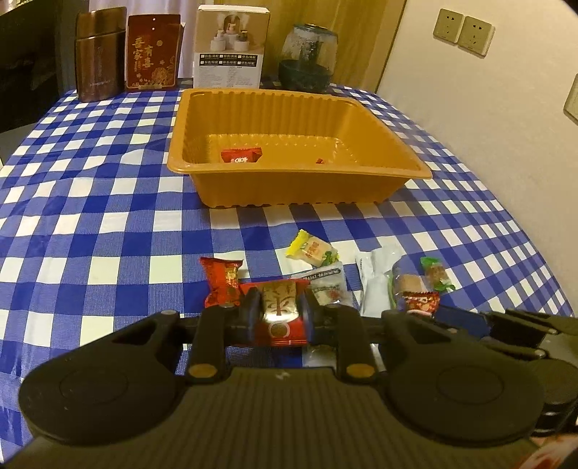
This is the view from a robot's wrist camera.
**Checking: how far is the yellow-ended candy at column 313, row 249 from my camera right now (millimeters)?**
234 millimeters

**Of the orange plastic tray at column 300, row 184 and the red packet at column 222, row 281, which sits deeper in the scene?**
the orange plastic tray

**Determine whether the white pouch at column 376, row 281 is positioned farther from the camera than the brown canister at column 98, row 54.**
no

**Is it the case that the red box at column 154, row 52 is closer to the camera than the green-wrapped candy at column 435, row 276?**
no

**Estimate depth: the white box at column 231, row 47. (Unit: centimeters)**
41.8 centimeters

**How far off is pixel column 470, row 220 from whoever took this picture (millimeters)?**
344 millimeters

